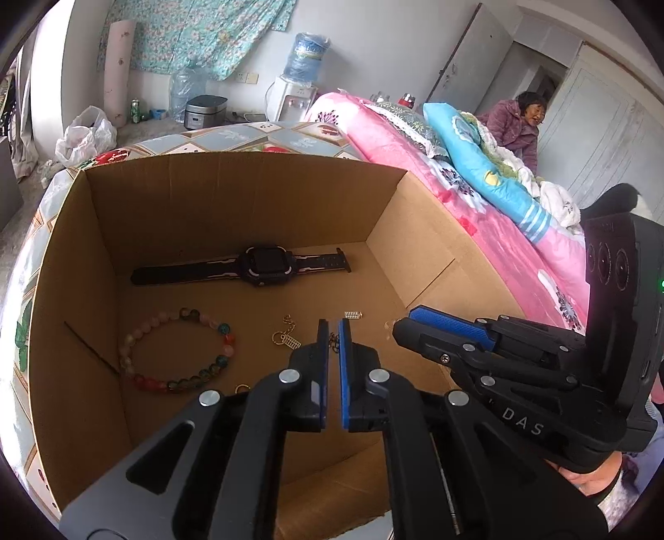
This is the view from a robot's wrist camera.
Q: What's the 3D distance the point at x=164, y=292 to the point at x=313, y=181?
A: Roughly 16.6 cm in a straight line.
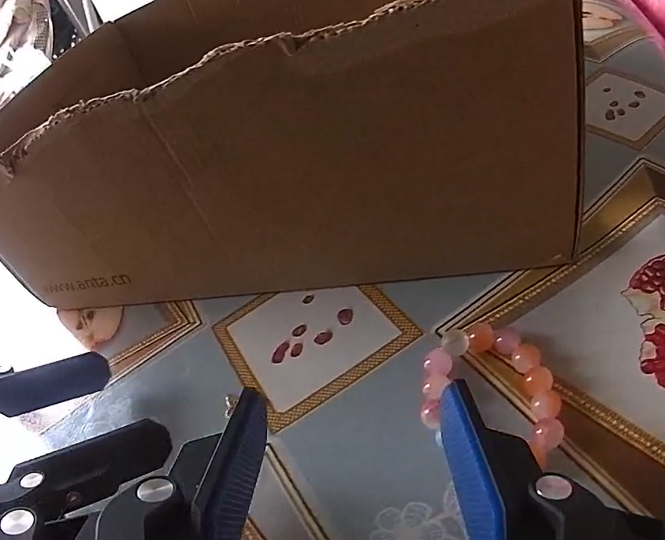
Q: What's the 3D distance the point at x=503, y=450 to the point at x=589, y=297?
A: Roughly 9.9 cm in a straight line.
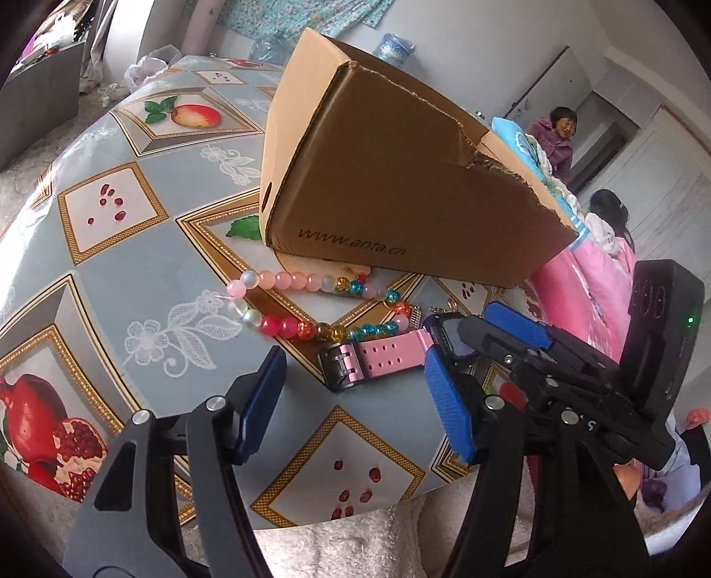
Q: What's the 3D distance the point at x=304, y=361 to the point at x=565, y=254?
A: Roughly 68.9 cm in a straight line.
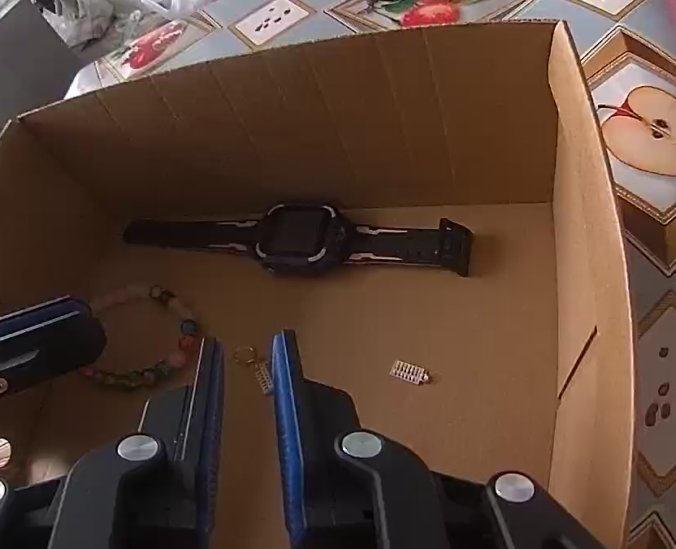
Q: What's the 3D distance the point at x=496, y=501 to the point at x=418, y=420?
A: Roughly 14.7 cm in a straight line.
